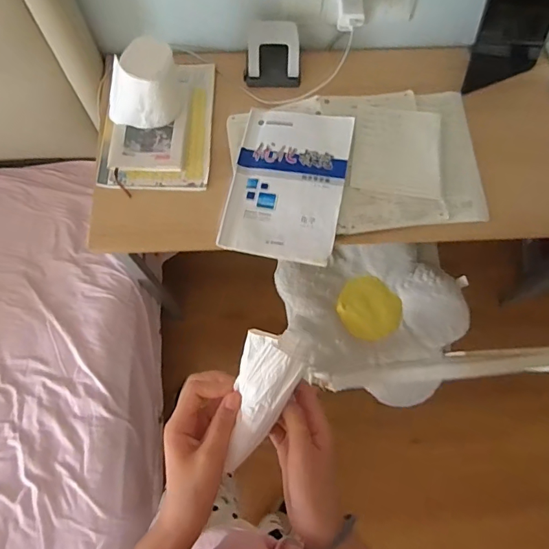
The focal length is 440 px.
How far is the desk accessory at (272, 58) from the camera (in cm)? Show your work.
Opposite edges: (272, 21), (272, 87)
Physical size ≈ 13.7 cm
Size in the image = 87 − 21 = 66 px
Depth = focal length × physical size / size in the image = 440 × 13.7 / 66 = 91.3 cm
